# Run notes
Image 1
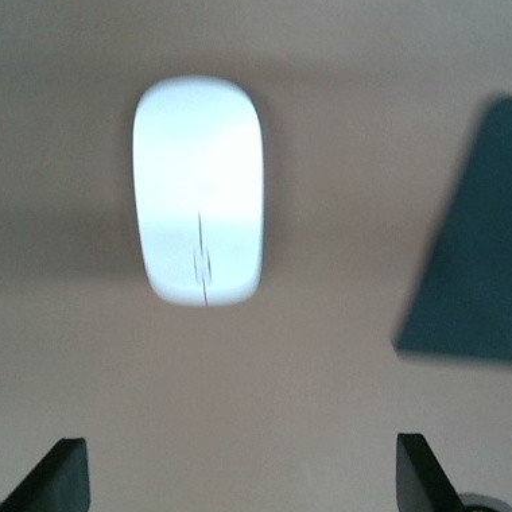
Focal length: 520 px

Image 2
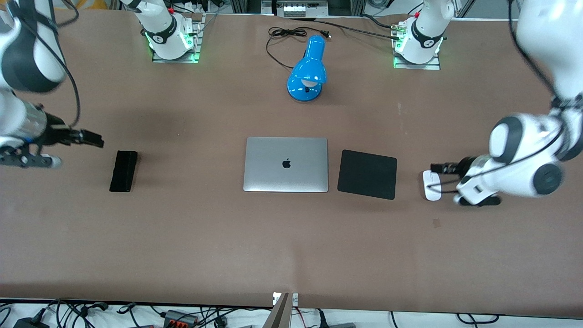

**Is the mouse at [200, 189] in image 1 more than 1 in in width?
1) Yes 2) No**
1

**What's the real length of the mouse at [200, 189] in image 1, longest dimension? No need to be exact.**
5 in.

